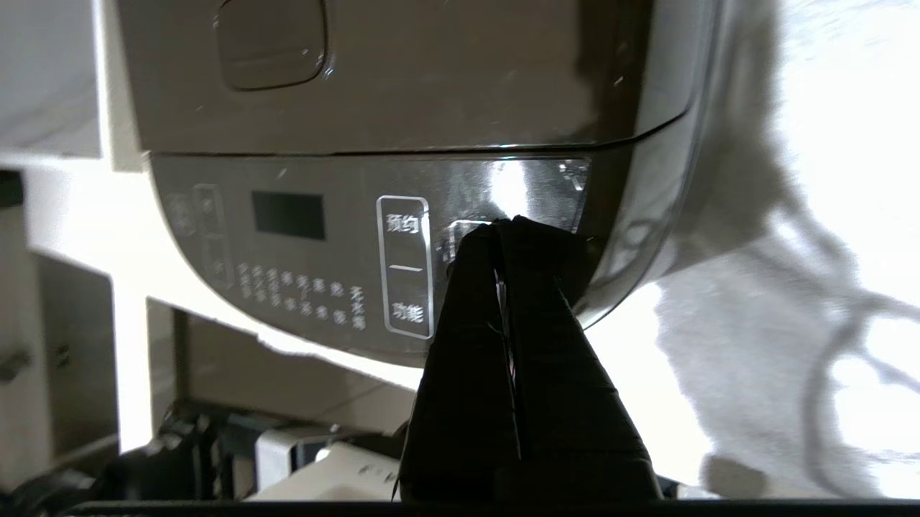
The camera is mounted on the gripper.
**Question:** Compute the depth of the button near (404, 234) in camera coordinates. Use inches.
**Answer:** It's 5.6 inches away.

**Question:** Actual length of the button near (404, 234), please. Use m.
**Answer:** 0.045 meters or so.

